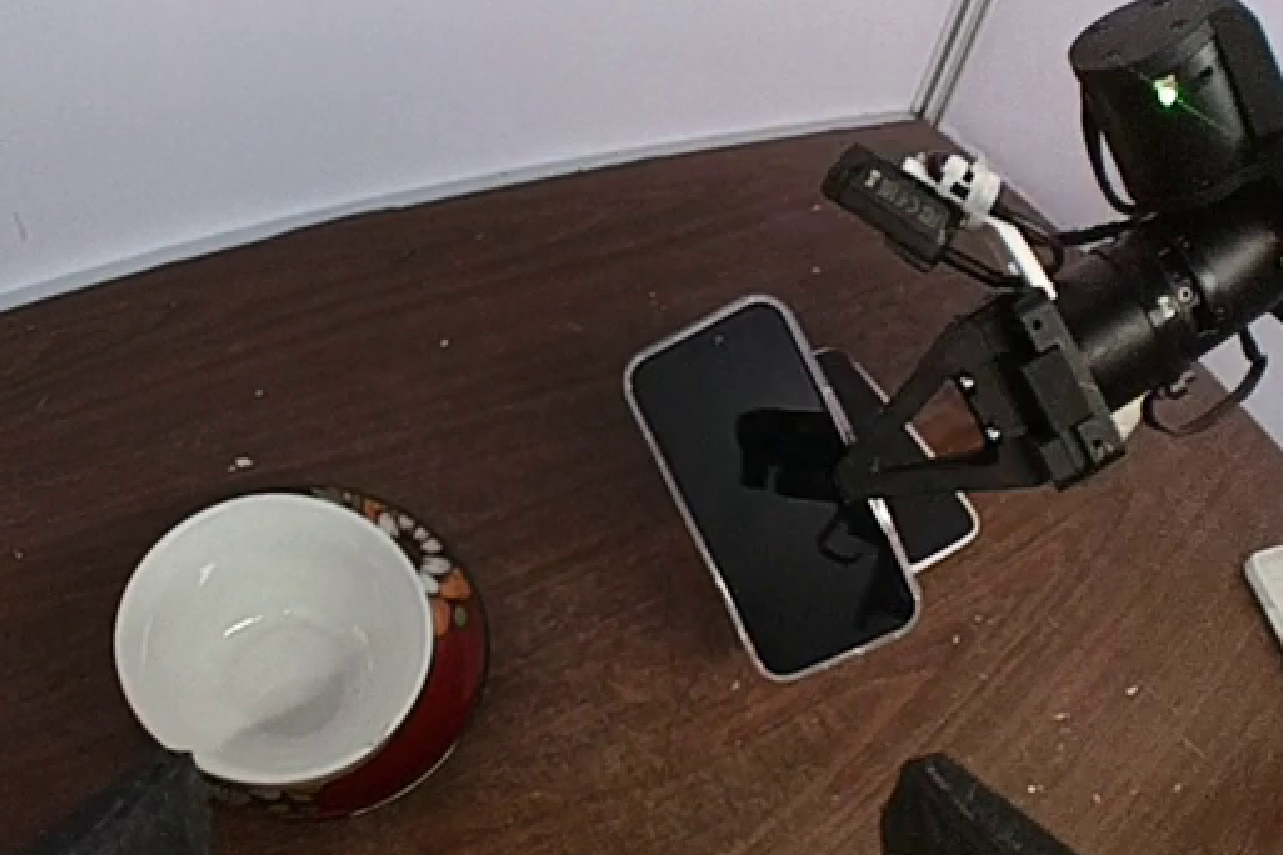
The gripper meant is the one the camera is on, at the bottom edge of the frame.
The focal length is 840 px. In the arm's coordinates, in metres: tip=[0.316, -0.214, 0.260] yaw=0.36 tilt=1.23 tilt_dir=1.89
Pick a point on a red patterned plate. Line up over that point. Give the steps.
Red patterned plate: pixel (458, 666)
Where the gripper would land: below the image
Gap right in the image ≈ -0.011 m
Gap up in the image ≈ 0.128 m
Image right, in the arm's axes = (cos(yaw), sin(yaw)) = (cos(0.36), sin(0.36)) = (0.936, 0.352)
Image up, in the arm's axes = (-sin(yaw), cos(yaw)) = (-0.352, 0.936)
Move = gap right × image right + gap up × image up = -0.011 × (0.936, 0.352) + 0.128 × (-0.352, 0.936) = (-0.055, 0.116) m
Goal = tip + move = (0.316, -0.214) + (-0.055, 0.116) = (0.261, -0.098) m
Length of the move = √((-0.055)² + 0.116²) = 0.128 m
Already lined up (within 0.02 m)? 0.128 ≥ 0.02, so no
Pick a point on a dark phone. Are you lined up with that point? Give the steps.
Dark phone: pixel (744, 428)
Where the gripper would land: below the image
Gap right in the image ≈ 0.094 m
Gap up in the image ≈ 0.194 m
Image right, in the arm's axes = (cos(yaw), sin(yaw)) = (cos(0.36), sin(0.36)) = (0.936, 0.352)
Image up, in the arm's axes = (-sin(yaw), cos(yaw)) = (-0.352, 0.936)
Move = gap right × image right + gap up × image up = 0.094 × (0.936, 0.352) + 0.194 × (-0.352, 0.936) = (0.020, 0.215) m
Goal = tip + move = (0.316, -0.214) + (0.020, 0.215) = (0.336, 0.001) m
Length of the move = √(0.020² + 0.215²) = 0.216 m
Lined up (within 0.02 m)? 0.216 ≥ 0.02, so no
